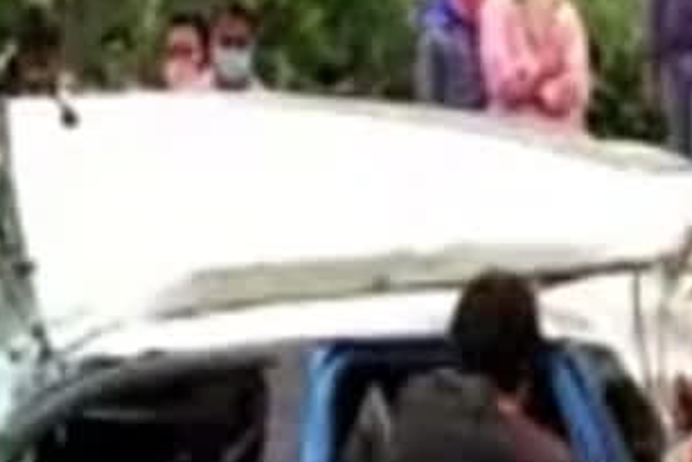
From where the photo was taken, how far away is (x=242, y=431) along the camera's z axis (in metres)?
8.18

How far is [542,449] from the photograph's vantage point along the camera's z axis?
7.42 metres

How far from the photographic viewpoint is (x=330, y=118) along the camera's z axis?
31.0 ft

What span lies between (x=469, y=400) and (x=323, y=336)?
1970 mm

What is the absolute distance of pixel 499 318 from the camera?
755 centimetres

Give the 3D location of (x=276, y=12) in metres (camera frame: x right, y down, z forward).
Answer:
(-0.34, -1.06, 22.31)

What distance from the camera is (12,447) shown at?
311 inches

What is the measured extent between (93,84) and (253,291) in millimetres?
12584

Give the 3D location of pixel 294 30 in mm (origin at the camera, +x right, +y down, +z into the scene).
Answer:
(-253, -979, 22403)

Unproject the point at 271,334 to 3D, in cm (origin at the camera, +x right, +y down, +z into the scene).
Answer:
(-13, 18, 808)

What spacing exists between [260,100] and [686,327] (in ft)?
5.38

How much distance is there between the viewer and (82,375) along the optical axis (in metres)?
7.93

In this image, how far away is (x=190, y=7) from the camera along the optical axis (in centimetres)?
2202

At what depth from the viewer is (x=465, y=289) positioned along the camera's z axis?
7933 millimetres

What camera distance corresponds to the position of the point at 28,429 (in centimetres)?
789

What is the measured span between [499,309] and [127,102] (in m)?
2.32
